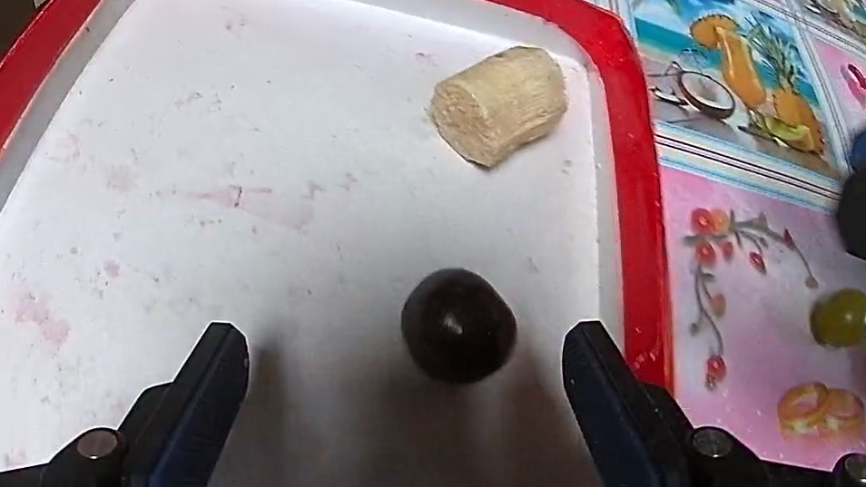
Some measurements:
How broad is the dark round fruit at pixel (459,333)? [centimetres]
Roughly 2.7 centimetres
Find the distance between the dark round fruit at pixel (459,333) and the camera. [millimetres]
Roughly 131 millimetres
